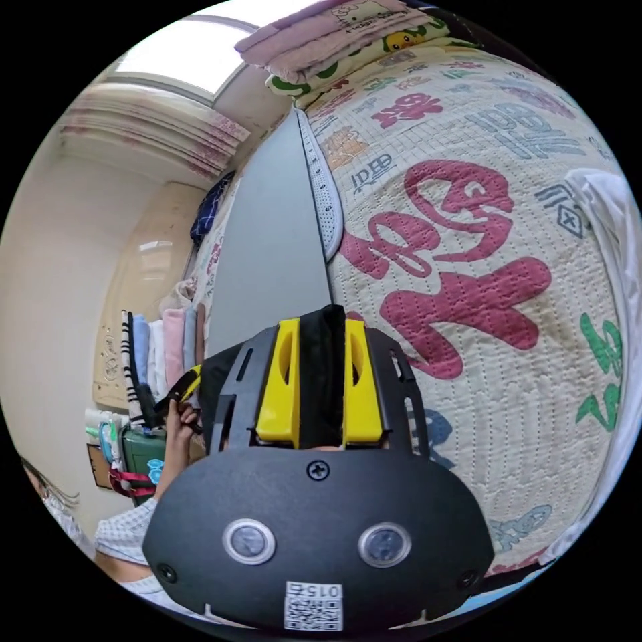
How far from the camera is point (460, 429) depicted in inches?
6.09

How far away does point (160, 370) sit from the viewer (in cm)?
70.2

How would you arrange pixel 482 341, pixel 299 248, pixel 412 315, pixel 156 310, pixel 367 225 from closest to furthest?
pixel 482 341 < pixel 412 315 < pixel 367 225 < pixel 299 248 < pixel 156 310

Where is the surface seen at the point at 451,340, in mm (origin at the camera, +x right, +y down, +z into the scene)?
(152, 16, 183)

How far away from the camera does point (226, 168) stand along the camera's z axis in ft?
5.604

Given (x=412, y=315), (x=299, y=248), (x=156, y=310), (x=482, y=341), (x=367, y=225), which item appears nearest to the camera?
(x=482, y=341)

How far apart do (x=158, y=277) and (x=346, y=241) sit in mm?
2158

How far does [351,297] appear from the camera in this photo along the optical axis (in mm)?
285

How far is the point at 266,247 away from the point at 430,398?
0.512 meters

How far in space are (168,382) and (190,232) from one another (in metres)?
1.874

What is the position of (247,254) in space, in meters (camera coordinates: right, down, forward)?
(-0.233, -0.242, 0.585)

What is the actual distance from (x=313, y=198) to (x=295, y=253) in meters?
0.154

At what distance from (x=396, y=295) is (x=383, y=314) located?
3.0 cm

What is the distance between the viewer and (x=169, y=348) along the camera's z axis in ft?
2.510

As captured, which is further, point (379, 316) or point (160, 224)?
point (160, 224)

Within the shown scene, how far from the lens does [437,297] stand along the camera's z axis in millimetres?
200

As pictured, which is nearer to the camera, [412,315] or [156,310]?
[412,315]

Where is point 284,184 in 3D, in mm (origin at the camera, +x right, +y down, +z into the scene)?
(-110, -479, 529)

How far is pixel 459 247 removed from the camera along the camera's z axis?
0.603 ft

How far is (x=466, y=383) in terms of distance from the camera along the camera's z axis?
0.533ft

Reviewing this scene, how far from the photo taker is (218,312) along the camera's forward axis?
0.690m

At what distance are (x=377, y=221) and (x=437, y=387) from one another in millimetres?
258

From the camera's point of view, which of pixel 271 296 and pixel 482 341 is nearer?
pixel 482 341
